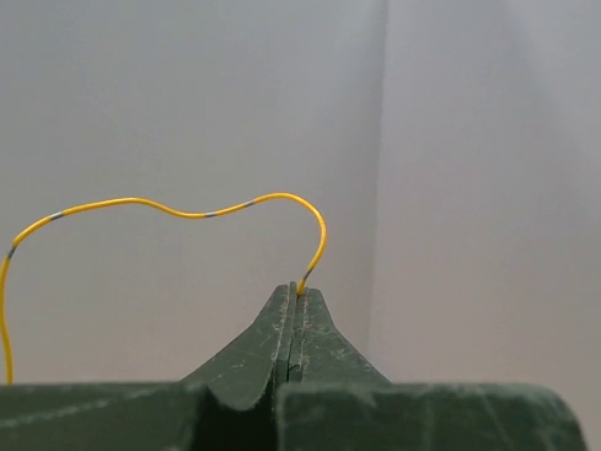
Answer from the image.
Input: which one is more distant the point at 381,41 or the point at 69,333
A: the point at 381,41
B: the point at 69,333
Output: A
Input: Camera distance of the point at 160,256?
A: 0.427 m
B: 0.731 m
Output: B
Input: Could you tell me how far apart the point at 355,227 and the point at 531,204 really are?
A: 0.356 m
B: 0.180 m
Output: A
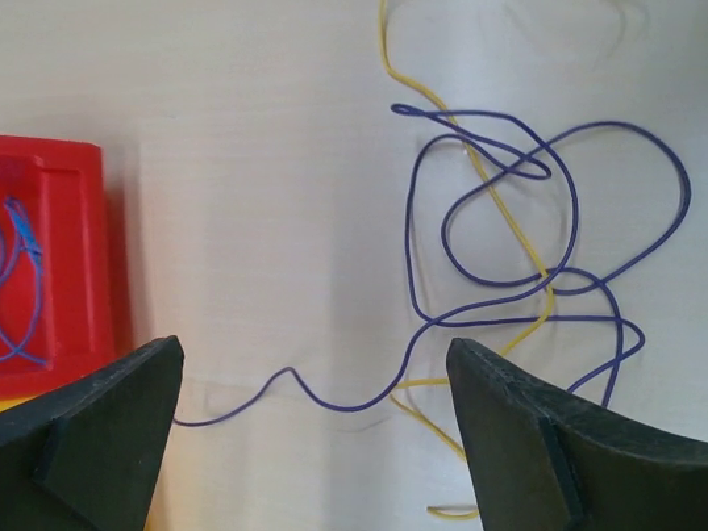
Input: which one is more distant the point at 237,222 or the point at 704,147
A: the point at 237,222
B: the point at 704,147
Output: A
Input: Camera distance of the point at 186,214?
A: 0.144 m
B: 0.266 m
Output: B
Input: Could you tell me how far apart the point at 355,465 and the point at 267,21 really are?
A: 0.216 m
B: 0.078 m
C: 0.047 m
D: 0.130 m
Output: A
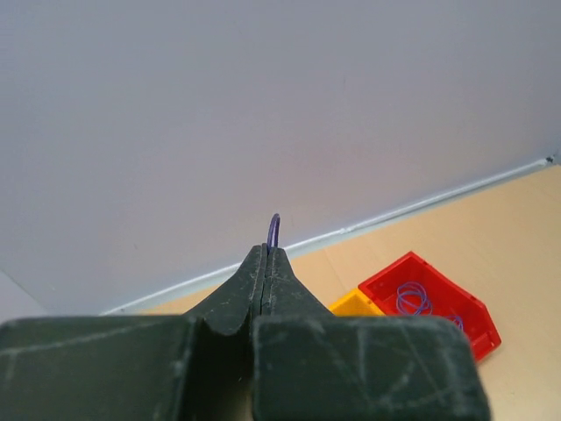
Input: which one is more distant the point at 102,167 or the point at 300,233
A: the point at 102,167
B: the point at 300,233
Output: B
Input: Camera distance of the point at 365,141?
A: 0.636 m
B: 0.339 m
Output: A
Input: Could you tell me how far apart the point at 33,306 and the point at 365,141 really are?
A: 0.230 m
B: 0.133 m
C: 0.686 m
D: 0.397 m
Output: C
